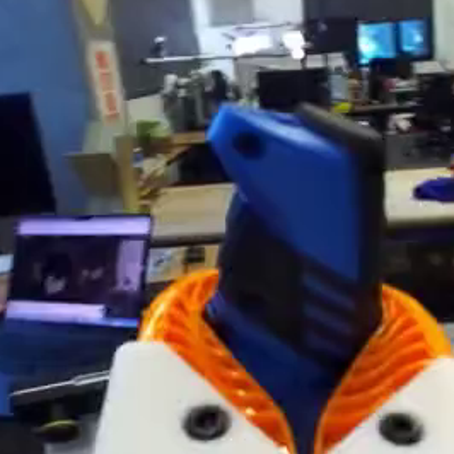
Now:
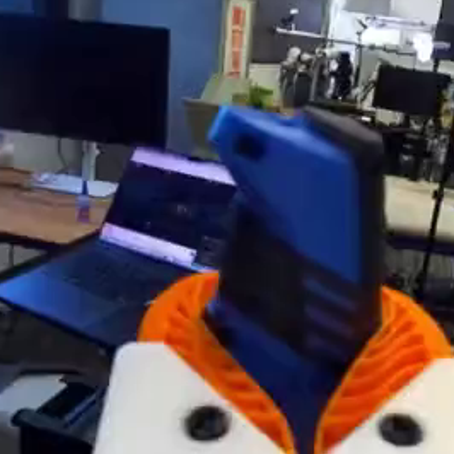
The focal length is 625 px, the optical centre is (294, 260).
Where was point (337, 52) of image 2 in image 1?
[210, 70]
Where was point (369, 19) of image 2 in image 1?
[236, 30]
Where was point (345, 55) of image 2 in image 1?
[217, 72]
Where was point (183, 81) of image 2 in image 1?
[59, 138]
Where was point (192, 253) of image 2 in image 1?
[100, 309]
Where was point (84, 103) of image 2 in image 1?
out of view
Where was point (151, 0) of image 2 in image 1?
[10, 62]
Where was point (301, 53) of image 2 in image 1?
[177, 79]
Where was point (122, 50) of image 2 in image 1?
out of view
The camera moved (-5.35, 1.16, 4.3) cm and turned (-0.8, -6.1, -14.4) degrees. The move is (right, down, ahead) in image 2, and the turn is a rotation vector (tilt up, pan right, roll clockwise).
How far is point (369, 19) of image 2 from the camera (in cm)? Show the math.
In image 1: (236, 30)
Lens distortion: small
Without the rotation = (236, 30) rotated by (0.8, 6.1, 14.4) degrees = (362, 21)
Parallax in x = 362 − 369 = -7 px, too small to triangulate
Estimated depth ≈ 588.0 cm
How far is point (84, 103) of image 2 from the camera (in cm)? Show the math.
In image 1: out of view, so can't triangulate
Estimated depth ≈ 188.0 cm
